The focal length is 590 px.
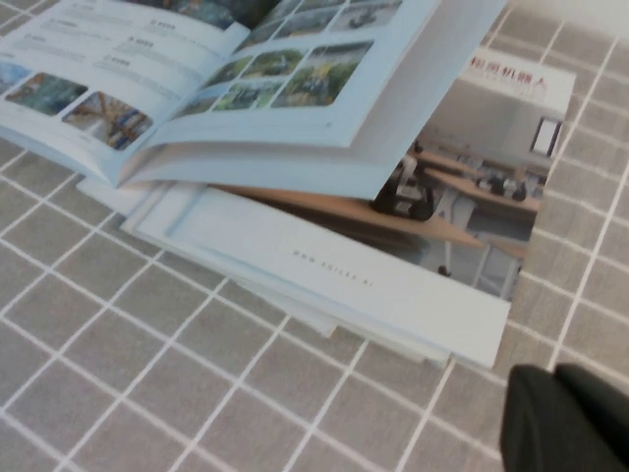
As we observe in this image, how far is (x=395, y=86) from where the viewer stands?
1.170 feet

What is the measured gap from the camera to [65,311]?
1.173 feet

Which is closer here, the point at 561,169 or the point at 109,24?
the point at 561,169

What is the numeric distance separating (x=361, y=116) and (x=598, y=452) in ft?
0.83

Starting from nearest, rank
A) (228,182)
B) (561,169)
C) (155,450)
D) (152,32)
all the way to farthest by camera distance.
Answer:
(155,450) < (228,182) < (561,169) < (152,32)

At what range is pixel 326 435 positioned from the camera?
0.32 meters

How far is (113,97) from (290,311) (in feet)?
0.76

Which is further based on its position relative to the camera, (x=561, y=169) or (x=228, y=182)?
(x=561, y=169)

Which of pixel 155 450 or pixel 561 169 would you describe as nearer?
pixel 155 450

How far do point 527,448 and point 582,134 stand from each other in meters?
0.42

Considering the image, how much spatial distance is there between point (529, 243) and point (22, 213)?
1.109 ft

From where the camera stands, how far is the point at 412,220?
0.40m

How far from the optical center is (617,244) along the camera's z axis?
397 millimetres

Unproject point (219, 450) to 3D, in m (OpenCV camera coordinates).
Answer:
(-0.048, 0.105, 0.310)

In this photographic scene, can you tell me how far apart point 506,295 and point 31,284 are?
0.951 feet

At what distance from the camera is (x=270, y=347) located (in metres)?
0.35

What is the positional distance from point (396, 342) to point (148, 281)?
15.6cm

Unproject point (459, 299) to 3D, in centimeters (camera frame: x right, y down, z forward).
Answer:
(8.9, 3.1, 36.1)

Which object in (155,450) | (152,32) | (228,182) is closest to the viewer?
(155,450)

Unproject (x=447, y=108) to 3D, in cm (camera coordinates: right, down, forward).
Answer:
(10.5, -10.8, 46.4)

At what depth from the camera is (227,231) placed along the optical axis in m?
0.39

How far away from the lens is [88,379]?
0.33 m

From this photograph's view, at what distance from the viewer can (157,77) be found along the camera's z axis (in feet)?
1.56
